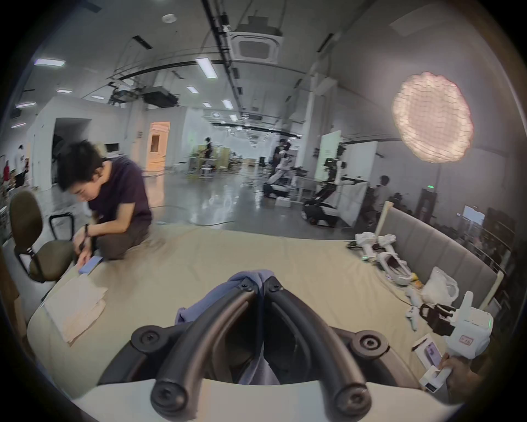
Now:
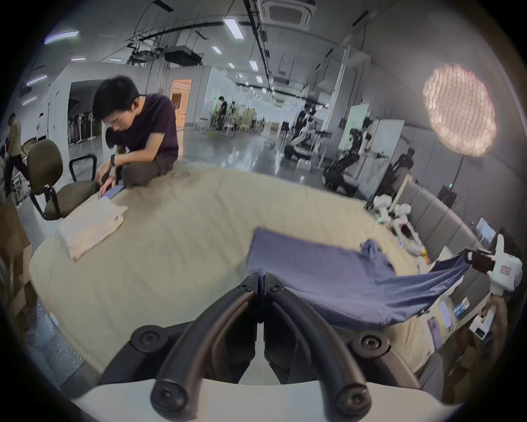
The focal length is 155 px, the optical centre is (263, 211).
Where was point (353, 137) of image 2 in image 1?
[328, 168]
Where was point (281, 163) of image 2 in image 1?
[261, 202]
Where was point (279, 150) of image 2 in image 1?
[258, 189]
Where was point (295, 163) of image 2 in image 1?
[274, 201]
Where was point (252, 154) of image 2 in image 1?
[231, 196]
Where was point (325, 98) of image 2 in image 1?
[298, 128]
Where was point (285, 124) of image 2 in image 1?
[261, 159]
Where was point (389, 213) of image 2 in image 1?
[374, 246]
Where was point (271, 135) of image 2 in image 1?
[249, 172]
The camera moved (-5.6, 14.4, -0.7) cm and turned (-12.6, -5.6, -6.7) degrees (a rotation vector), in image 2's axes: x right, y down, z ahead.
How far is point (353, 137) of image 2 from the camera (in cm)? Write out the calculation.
In image 1: (328, 168)
Lens distortion: too large to triangulate
Estimated depth ≈ 228.9 cm
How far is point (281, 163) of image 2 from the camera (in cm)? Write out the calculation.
In image 1: (261, 202)
Lens distortion: small
Corrected for the turn = (261, 202) rotated by (12.6, 5.6, 6.7) degrees = (280, 167)
Parallax in y = 167 − 163 = 4 px, too small to triangulate
Estimated depth ≈ 343.1 cm
